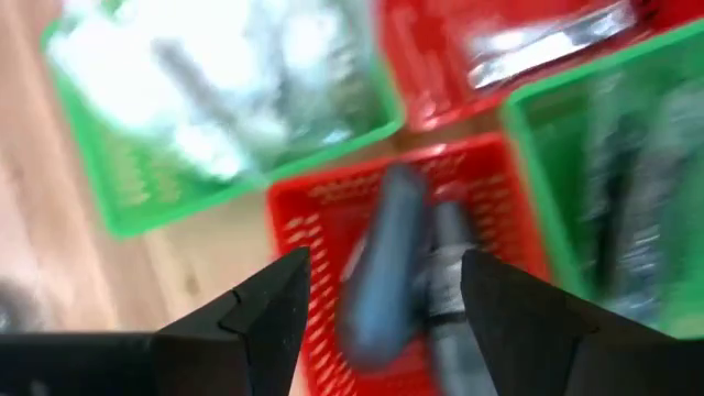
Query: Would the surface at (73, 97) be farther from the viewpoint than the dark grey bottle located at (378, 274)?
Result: Yes.
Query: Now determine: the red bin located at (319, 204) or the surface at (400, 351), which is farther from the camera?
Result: The red bin located at (319, 204).
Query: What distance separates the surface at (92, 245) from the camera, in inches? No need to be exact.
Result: 9 inches.
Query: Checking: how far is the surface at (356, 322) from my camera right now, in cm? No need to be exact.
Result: 16 centimetres.
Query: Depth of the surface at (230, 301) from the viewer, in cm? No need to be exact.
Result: 7 centimetres.
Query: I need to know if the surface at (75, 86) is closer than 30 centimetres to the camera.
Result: Yes.
